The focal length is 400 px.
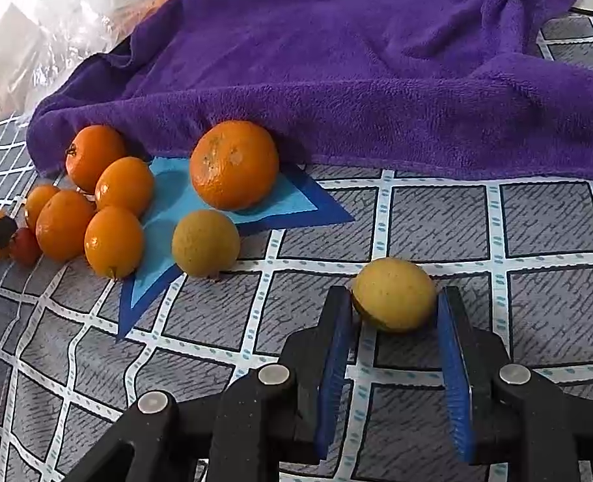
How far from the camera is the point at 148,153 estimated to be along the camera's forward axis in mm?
229

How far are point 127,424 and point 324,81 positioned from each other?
0.137 m

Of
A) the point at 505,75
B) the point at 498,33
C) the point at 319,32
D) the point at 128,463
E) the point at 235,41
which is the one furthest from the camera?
the point at 235,41

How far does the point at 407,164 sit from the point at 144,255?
0.420 feet

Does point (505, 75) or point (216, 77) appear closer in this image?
point (505, 75)

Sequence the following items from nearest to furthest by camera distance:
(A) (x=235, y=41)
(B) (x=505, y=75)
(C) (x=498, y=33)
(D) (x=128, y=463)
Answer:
1. (D) (x=128, y=463)
2. (B) (x=505, y=75)
3. (C) (x=498, y=33)
4. (A) (x=235, y=41)

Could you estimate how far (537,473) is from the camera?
0.047 m

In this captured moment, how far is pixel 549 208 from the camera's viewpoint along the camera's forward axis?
125mm

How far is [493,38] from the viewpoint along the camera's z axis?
0.541 ft

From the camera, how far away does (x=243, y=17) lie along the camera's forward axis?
323 mm

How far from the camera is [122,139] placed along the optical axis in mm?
228

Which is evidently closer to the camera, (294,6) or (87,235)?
(87,235)

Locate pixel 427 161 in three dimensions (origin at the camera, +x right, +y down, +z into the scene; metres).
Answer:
(0.052, -0.032, 0.151)

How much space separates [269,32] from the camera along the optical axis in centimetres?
28.2

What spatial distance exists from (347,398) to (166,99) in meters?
0.164

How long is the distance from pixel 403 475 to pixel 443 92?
0.126m

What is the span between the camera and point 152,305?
16.3 centimetres

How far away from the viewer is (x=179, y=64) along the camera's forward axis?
0.990ft

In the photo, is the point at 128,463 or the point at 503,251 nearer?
the point at 128,463

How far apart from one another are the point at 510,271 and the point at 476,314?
0.020 meters

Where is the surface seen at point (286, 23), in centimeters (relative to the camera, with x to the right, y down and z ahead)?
(-1.5, -16.8, 28.3)

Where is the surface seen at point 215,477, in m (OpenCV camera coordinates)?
(-0.015, 0.038, 0.056)

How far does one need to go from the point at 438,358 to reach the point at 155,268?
126 mm
